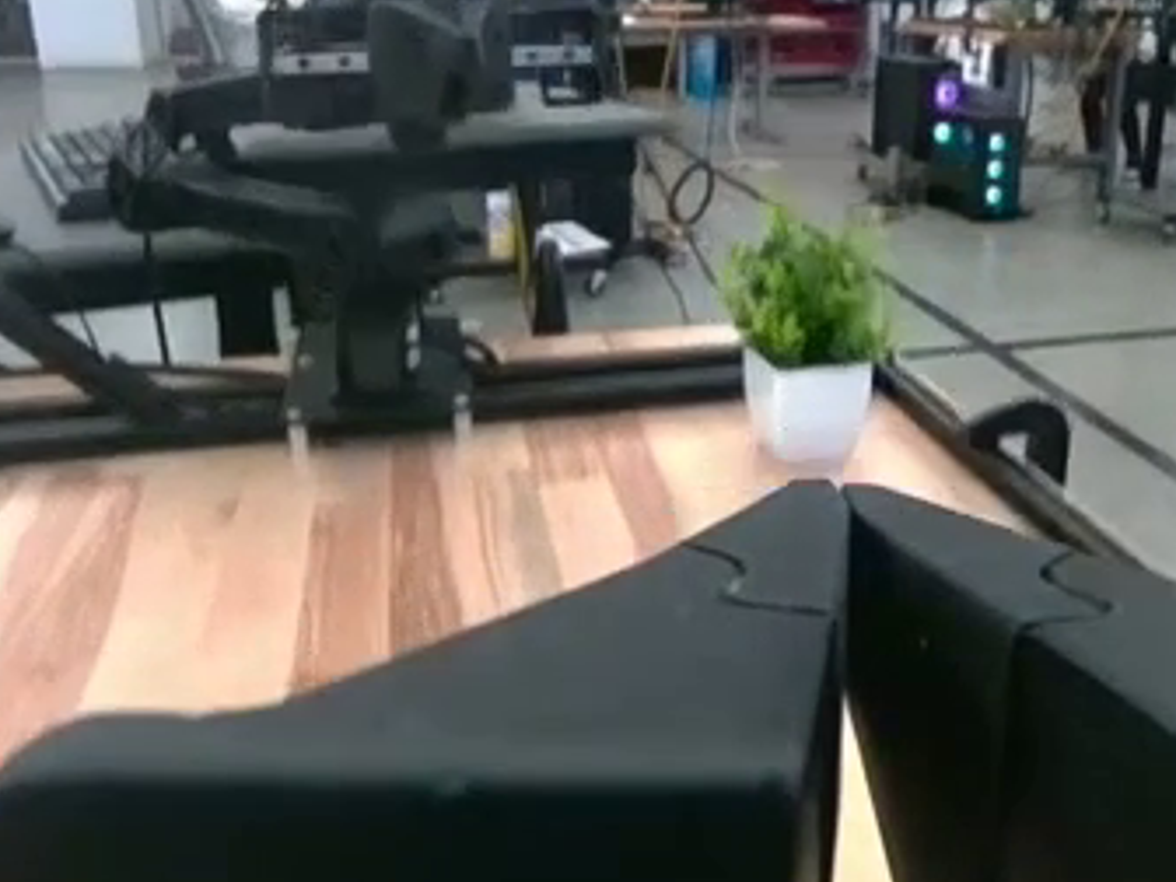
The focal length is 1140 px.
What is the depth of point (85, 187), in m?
1.071
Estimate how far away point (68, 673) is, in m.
0.510
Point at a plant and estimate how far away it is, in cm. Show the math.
Location: (806, 292)
Edge pixels: (725, 293), (879, 281)
Span in pixels = √((879 − 725)² + (293 − 281)²) = 154 px
Physical span ≈ 9.7 cm
Depth = focal length × physical span ÷ span in pixels = 1140 × 9.7 ÷ 154 = 71.8 cm
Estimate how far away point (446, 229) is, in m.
0.766
